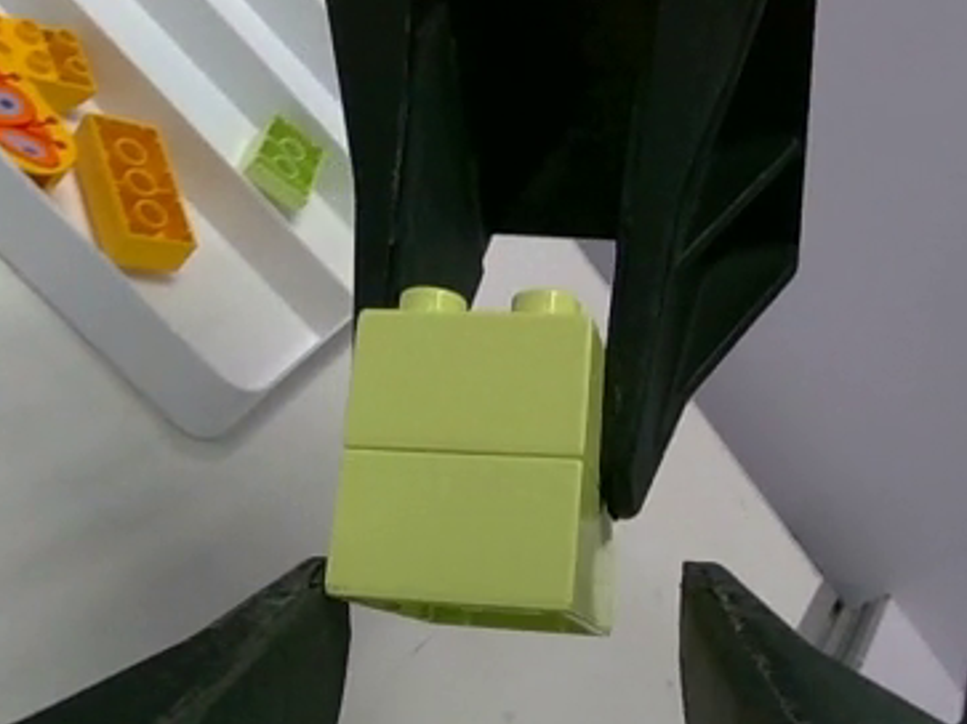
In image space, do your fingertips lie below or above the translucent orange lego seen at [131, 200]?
The fingertips appear below the translucent orange lego seen at [131, 200] in the image.
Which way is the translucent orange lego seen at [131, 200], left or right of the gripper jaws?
Left, as far as I can tell.
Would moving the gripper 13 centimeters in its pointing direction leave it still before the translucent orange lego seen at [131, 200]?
yes
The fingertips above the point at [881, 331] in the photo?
No.
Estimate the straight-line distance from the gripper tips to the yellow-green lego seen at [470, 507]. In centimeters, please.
2.2 centimeters, roughly.
